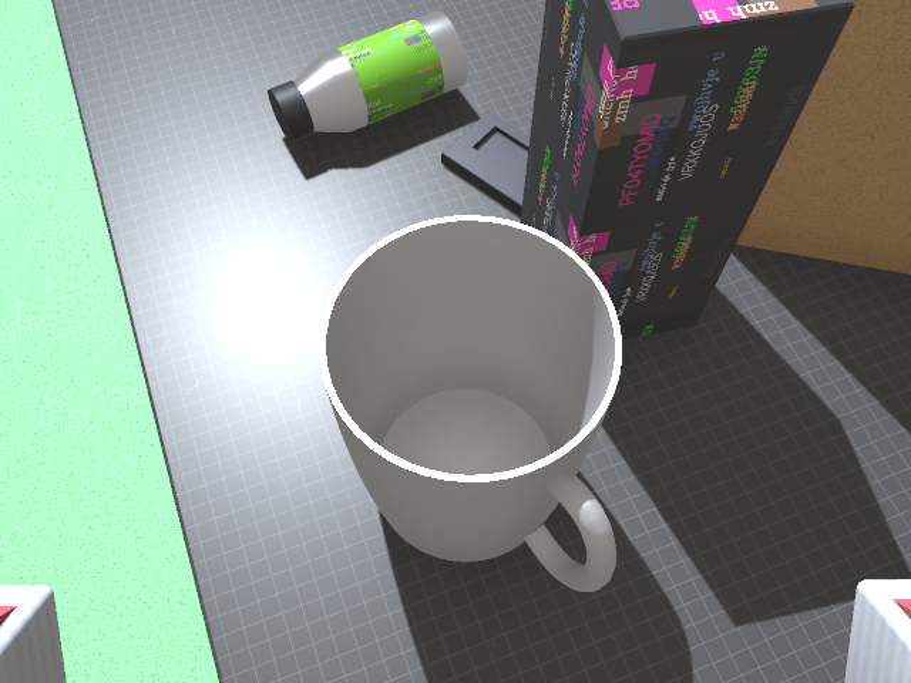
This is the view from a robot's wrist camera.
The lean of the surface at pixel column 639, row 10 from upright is 90°.
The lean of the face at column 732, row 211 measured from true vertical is 0°.
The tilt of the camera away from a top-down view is 28°.
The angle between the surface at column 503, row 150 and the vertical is 90°.
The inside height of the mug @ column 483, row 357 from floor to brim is 12 cm.
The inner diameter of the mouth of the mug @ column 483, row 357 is 10 cm.
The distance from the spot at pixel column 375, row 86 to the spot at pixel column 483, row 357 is 17 cm.
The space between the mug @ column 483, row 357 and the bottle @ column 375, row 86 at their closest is 15 cm.
